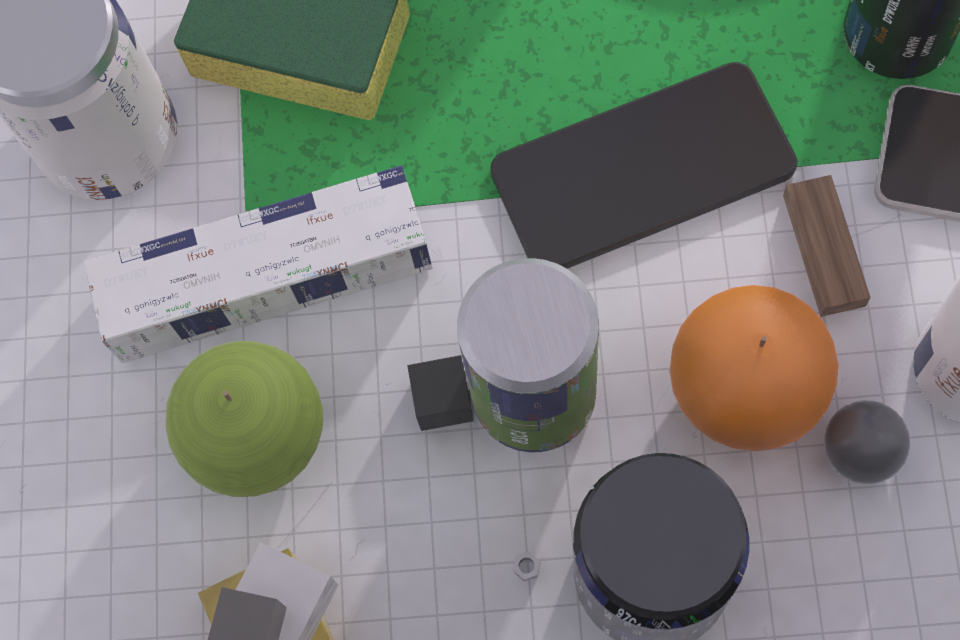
> The nut at (523, 558) is how far from the camera? Use cm.
It's roughly 80.8cm from the lens.
> What distance is the ball at (867, 442) from the camera at? Use cm.
The camera is 78.0cm from the ball at (867, 442).
> Is the separation between the phone at (643, 166) and the camera under 200cm?
Yep.
